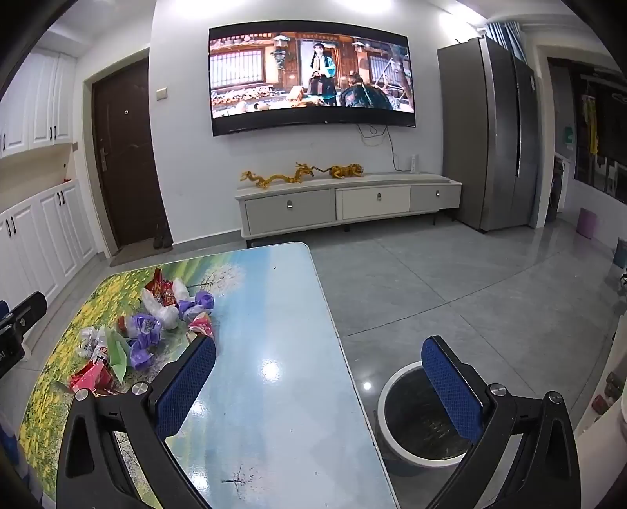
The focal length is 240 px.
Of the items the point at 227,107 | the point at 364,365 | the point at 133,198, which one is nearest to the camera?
the point at 364,365

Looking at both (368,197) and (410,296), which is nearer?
(410,296)

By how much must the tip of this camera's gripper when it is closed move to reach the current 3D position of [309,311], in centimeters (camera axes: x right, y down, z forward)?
(-1.4, 2.8, 21.9)

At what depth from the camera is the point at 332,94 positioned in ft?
4.538

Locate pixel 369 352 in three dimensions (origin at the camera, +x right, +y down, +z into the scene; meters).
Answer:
(0.182, 0.307, 0.817)

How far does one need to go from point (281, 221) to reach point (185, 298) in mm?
1215

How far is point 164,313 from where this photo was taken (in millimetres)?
306

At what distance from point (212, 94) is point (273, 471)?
5.854 ft

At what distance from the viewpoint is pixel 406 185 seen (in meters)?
1.635

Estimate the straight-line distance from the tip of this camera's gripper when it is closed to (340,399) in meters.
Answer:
0.137

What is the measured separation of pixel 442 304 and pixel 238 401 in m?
1.030

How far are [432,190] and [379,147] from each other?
548mm

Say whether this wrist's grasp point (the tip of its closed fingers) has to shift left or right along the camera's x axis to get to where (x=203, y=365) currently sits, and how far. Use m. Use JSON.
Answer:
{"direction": "left", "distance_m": 0.052}

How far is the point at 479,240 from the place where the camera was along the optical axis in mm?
1599

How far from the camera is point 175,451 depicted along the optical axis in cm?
15.8

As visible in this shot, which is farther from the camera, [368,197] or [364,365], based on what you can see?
[368,197]

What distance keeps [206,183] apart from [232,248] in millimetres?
518

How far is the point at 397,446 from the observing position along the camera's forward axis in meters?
0.307

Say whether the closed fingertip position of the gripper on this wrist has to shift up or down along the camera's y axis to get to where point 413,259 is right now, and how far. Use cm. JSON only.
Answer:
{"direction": "up", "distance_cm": 8.1}

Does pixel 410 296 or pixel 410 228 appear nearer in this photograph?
pixel 410 296

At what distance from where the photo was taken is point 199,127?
1.321 metres

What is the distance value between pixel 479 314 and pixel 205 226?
6.060 feet

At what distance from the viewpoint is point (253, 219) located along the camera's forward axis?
1.458 meters

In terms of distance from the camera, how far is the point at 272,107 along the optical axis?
133.9cm

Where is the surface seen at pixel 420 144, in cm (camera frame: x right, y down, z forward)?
(89.4, -107.8, 179.2)

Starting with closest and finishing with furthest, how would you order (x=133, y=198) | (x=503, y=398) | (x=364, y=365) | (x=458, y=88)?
(x=503, y=398) → (x=364, y=365) → (x=458, y=88) → (x=133, y=198)

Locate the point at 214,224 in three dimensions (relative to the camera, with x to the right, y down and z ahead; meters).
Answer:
(-0.782, -0.326, 1.694)
